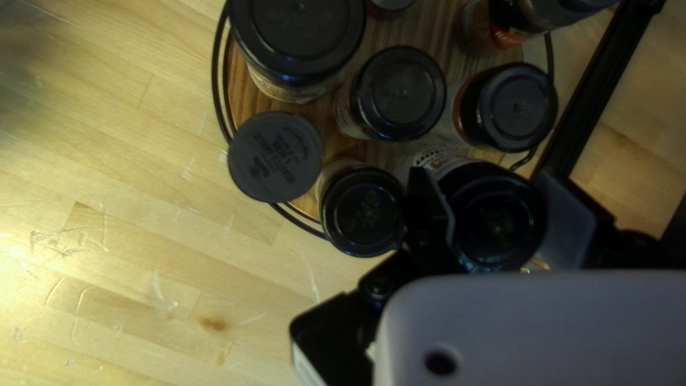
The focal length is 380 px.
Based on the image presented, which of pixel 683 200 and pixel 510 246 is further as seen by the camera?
pixel 683 200

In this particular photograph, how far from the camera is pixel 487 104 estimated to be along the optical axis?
17.9cm

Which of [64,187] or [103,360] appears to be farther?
[103,360]

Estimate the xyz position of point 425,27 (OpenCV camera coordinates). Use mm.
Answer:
(65, -119, 280)

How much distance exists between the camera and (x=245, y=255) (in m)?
0.31

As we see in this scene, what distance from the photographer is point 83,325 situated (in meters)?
0.30

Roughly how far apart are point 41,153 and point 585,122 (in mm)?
431

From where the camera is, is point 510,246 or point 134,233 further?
point 134,233

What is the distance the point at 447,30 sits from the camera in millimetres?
283

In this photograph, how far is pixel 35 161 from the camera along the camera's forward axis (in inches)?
10.85

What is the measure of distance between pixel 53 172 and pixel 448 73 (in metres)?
0.30

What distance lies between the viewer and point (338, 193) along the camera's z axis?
0.653 ft

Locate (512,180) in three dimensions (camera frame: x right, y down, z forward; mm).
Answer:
(64, -3, 138)

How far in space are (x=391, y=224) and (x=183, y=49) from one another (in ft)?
0.67

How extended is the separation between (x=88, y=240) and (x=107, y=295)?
0.149ft

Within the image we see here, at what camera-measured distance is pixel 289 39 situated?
0.475ft

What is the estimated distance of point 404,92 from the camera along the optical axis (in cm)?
17.5
